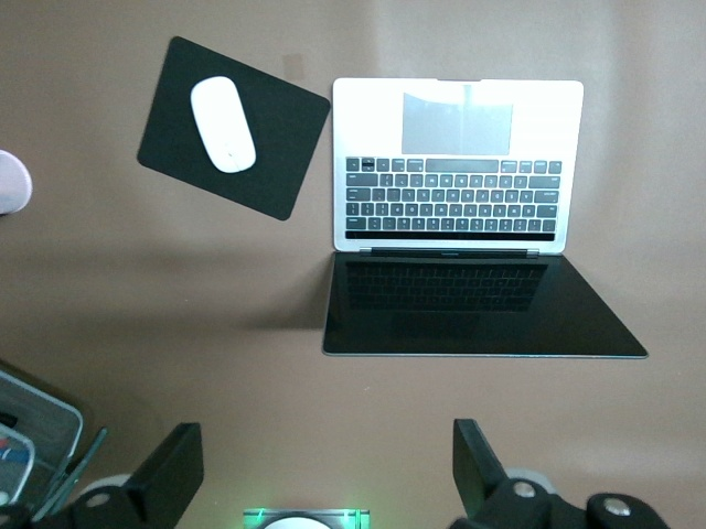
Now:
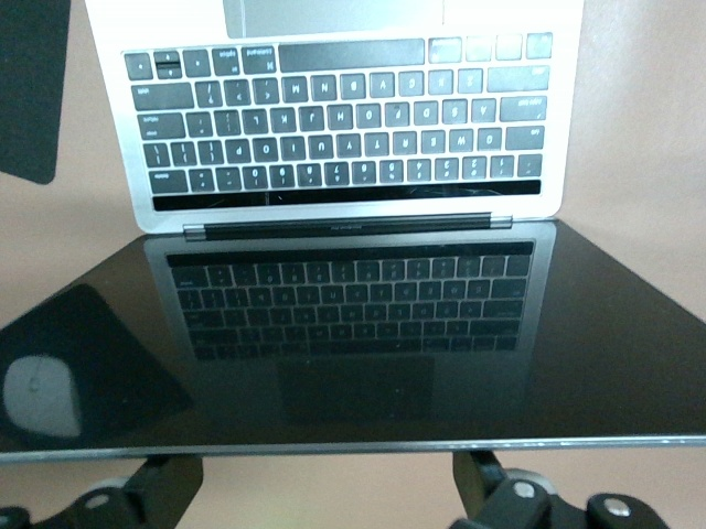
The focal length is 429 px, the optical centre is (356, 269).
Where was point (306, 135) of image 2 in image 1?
[434, 203]
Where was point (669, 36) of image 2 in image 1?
[617, 167]
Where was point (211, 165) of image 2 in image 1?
[381, 216]
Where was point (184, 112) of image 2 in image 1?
[372, 188]
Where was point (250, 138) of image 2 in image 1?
[404, 203]
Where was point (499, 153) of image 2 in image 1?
[533, 218]
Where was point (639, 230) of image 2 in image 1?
[606, 263]
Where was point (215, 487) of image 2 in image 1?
[344, 418]
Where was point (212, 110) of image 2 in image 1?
[386, 188]
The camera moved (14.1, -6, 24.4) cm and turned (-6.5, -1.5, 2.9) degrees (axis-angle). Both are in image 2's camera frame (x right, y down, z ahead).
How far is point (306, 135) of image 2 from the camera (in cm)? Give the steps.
Same point in image 1: (434, 203)
Lens distortion: small
Corrected for the turn = (434, 203) rotated by (6.5, 1.5, -2.9) degrees = (443, 147)
Disparity in x = 443 - 306 = 137 px
Pixels from centre = 443 - 356 = 87 px
Depth = (focal length * move right - pixels from centre * move ahead) / disparity = (429 * 14.1 - 87 * 24.4) / 137 = (6048.9 - 2122.8) / 137 = 3926.1 / 137 = 28.7 cm
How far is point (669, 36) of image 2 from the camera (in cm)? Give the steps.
Same point in image 1: (617, 167)
Lens distortion: small
Corrected for the turn = (617, 167) rotated by (6.5, 1.5, -2.9) degrees = (636, 97)
Disparity in y = 97 - 36 = 61 px
Pixels from centre = 97 - 269 = -172 px
Depth = (focal length * move down - pixels from centre * move ahead) / disparity = (429 * (-6) - (-172) * 24.4) / 61 = (-2574 - (-4196.8)) / 61 = 1622.8 / 61 = 26.6 cm
